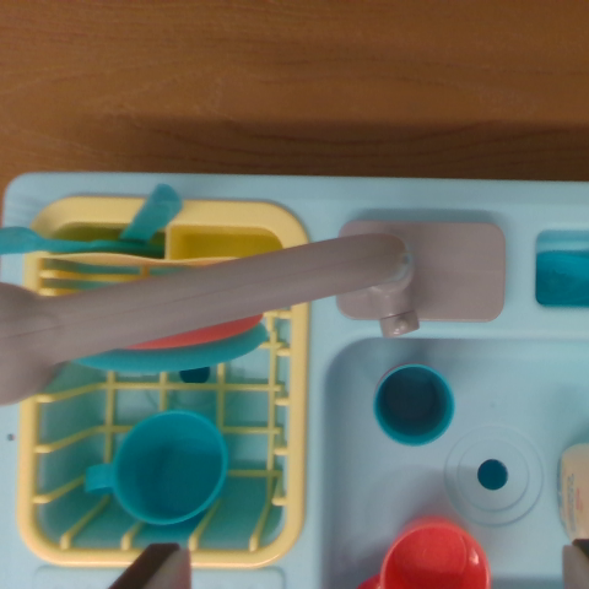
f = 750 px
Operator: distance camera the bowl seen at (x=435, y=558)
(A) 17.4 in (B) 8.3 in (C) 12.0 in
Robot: (A)
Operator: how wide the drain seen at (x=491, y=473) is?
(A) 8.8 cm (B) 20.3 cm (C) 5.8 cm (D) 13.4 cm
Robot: (C)
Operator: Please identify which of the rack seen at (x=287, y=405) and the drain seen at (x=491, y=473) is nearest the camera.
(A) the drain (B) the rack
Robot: (B)
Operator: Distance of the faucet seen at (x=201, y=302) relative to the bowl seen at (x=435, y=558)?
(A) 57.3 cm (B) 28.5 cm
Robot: (B)
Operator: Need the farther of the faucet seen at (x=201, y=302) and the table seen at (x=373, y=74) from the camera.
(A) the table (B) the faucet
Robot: (A)
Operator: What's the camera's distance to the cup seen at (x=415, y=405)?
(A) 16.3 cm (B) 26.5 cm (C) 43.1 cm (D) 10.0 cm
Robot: (C)
